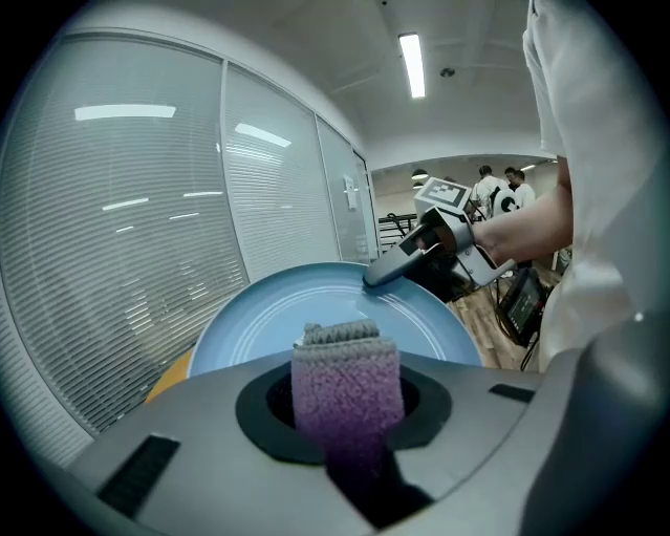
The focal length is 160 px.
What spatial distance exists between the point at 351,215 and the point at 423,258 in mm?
2058

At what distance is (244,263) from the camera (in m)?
0.78

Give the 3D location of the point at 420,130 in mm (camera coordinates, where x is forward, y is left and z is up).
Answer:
(2405, -1774, 2852)

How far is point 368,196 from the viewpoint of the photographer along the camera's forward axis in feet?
9.99

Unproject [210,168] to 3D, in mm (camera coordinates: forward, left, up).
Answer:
(585, 617, 491)

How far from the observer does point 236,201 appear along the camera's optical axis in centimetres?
73.0

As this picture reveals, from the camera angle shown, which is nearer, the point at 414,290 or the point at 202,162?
the point at 414,290

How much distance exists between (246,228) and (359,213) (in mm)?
1916

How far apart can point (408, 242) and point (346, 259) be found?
1.74 metres

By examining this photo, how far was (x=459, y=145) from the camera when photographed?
216.5cm

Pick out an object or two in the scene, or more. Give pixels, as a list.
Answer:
- cloth (347,382)

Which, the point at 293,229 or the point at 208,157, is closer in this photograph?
the point at 208,157

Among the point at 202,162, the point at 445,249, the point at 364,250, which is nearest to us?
the point at 445,249

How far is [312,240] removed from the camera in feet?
4.36

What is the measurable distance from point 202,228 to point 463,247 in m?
0.89

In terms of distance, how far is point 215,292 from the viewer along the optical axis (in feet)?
2.14

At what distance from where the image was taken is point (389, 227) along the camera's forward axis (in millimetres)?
3658

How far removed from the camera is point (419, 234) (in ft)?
0.59
